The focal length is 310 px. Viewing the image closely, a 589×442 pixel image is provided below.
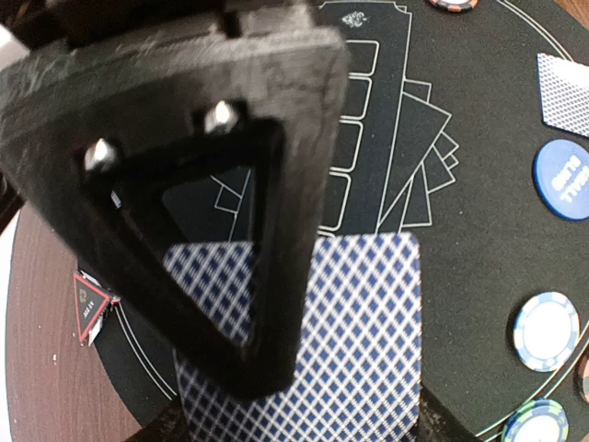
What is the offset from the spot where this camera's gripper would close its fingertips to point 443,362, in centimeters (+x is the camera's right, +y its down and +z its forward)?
(7.1, 1.4, 4.5)

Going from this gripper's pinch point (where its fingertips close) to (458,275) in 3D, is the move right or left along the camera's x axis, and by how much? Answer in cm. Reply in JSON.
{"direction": "right", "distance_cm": 7.9}

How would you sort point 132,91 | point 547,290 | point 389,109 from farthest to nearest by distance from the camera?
1. point 389,109
2. point 547,290
3. point 132,91

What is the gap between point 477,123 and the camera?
15.6cm

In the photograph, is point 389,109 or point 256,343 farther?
point 389,109

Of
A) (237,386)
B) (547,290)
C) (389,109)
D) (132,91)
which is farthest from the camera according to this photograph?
(389,109)

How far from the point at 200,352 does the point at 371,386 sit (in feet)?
0.131

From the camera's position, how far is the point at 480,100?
0.158 m

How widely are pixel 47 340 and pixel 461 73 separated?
0.445 meters

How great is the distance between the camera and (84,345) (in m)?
0.220

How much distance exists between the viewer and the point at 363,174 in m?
0.172

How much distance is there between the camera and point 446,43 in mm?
172

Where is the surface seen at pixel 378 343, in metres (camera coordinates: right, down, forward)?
(0.018, 0.026, 0.067)

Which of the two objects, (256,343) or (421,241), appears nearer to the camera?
(256,343)

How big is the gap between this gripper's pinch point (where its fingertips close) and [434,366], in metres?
0.083

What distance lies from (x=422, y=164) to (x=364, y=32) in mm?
114

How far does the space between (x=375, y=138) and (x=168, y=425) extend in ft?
0.557

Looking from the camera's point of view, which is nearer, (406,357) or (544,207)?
(406,357)

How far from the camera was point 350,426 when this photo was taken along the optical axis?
6.5cm

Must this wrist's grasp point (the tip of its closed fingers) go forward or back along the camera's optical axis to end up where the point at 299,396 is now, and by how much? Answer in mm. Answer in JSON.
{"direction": "back", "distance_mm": 27}

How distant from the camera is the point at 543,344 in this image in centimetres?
11.7

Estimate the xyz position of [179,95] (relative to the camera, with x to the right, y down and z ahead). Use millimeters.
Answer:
(-19, -21, 43)

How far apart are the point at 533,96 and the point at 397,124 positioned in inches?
3.80

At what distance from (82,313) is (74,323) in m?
0.041

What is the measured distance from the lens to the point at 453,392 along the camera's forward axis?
0.133 metres

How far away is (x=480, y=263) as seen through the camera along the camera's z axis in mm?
142

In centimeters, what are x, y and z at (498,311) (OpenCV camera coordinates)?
(10.1, 4.2, 13.4)
